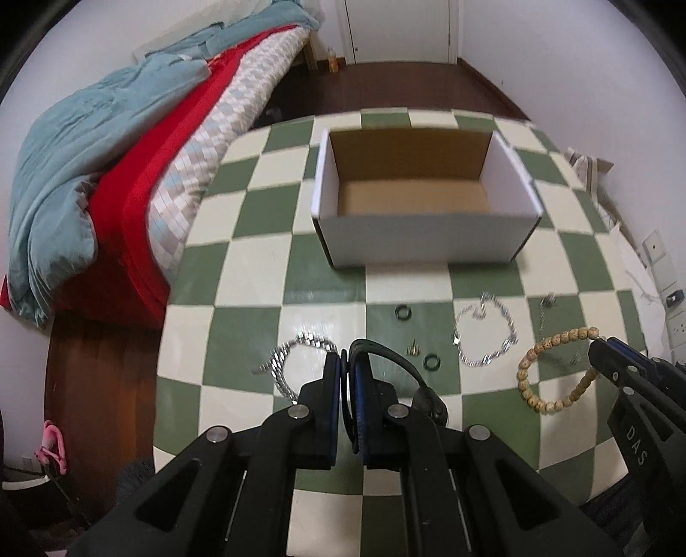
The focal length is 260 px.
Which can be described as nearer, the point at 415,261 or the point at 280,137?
the point at 415,261

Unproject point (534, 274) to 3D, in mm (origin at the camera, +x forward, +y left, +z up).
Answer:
(209, -186, 15)

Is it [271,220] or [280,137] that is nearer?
[271,220]

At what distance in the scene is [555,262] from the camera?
0.21 metres

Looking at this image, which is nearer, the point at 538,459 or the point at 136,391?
the point at 538,459

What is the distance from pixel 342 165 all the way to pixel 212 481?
11.29 inches

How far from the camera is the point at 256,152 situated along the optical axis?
34.4cm

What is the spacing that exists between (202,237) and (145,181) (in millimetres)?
176

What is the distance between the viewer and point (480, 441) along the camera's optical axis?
62mm

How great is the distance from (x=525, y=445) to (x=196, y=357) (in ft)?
1.00

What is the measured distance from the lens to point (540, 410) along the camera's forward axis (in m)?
0.16

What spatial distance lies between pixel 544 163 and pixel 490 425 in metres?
0.36

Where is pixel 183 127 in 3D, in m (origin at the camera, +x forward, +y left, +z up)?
(0.377, 0.324, 0.329)

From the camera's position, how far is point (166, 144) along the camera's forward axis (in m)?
0.35

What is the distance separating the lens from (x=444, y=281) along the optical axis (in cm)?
22.0

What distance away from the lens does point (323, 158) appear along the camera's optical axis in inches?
8.03

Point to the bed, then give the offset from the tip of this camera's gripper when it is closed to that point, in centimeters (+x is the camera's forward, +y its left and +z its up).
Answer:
(142, 141), offset (24.8, 44.9, 36.5)

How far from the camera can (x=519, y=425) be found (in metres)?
0.16
